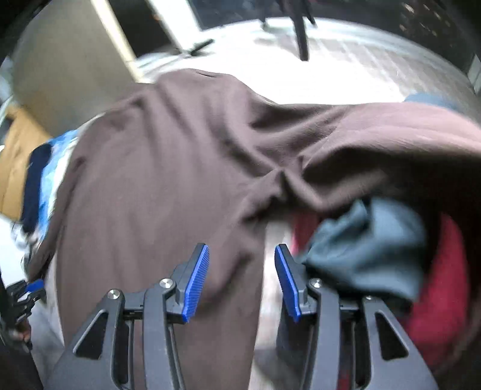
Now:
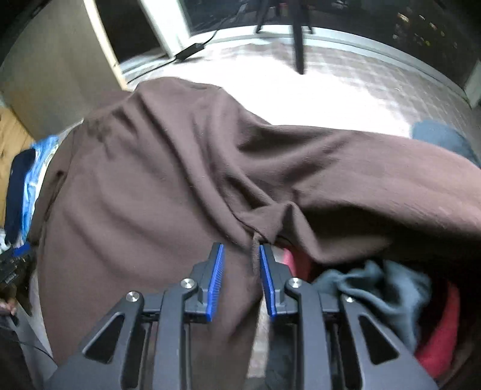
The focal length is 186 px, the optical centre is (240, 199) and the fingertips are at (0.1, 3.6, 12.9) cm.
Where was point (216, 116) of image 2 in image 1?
[228, 99]
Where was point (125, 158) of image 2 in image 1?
[142, 143]
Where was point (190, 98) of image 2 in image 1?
[205, 85]
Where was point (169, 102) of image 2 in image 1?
[186, 89]
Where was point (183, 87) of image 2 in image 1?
[199, 76]
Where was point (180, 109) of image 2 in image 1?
[196, 95]
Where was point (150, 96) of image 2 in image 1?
[168, 85]
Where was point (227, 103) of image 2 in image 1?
[238, 87]
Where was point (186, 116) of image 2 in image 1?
[201, 101]
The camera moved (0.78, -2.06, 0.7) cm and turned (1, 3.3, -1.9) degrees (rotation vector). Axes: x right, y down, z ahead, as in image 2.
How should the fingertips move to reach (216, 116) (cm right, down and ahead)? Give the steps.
Same point in image 1: (228, 99)
Lens distortion: too large to triangulate
Depth by eye ~ 16.0 cm
Right of the camera ~ -2.3 cm
Down from the camera ~ -7.8 cm
Offset = (right, down, depth) - fingertips = (-2.3, -7.8, 16.0) - (0.1, 3.6, 12.9) = (-2.4, -11.4, 3.1) cm
Would the fingertips close on that exact spot? no
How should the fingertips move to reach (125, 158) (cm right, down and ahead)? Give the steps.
Same point in image 1: (142, 143)
Lens distortion: too large to triangulate
Depth by eye ~ 16.8 cm
Right of the camera ~ -12.3 cm
Down from the camera ~ -4.4 cm
Offset = (right, down, depth) - fingertips = (-12.3, -4.4, 16.8) - (0.1, 3.6, 12.9) = (-12.4, -8.0, 3.9) cm
Would the fingertips close on that exact spot? no
